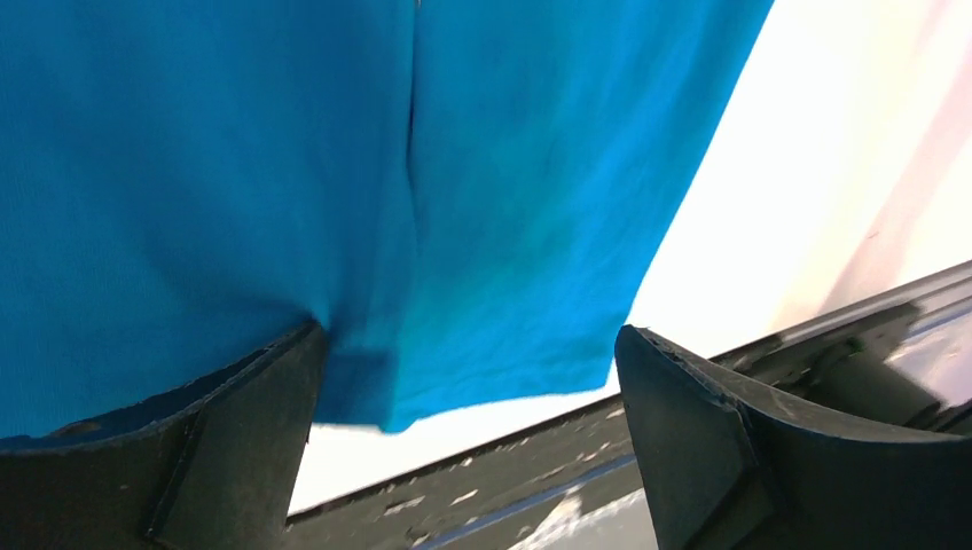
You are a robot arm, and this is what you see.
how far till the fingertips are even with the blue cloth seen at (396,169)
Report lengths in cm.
The blue cloth seen at (396,169): 2.5 cm.
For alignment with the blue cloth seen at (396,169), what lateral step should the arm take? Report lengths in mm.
Roughly 21 mm to the left for the blue cloth seen at (396,169).
